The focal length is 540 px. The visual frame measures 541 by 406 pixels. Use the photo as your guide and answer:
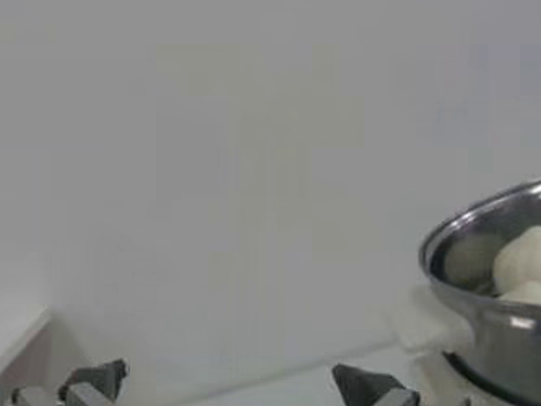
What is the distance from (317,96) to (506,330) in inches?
16.87

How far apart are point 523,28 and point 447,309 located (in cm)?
43.8

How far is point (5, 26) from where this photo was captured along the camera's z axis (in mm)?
675

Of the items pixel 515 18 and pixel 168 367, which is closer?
pixel 515 18

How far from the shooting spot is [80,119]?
2.282 ft

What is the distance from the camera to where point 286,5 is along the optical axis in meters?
0.678

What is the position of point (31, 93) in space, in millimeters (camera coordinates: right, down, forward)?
(-318, -146, 689)

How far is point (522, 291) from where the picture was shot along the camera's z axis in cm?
39.0

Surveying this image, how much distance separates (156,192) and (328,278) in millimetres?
261

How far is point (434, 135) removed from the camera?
2.310ft

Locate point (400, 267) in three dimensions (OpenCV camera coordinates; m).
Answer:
(0.171, 0.087, 0.735)

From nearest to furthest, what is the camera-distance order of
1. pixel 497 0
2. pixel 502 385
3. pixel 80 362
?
pixel 502 385 → pixel 497 0 → pixel 80 362

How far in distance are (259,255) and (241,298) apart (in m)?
0.066

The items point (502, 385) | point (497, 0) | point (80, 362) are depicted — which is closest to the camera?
point (502, 385)

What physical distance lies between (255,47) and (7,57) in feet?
1.071

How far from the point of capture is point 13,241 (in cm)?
72.0

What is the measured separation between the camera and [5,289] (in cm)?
73.1

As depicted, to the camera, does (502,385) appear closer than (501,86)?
Yes

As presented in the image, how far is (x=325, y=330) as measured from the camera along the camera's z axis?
0.750m

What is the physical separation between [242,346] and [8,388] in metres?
0.366

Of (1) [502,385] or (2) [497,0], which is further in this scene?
(2) [497,0]

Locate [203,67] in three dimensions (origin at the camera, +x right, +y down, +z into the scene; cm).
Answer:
(-8.7, -17.1, 68.8)

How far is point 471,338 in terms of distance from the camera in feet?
1.187
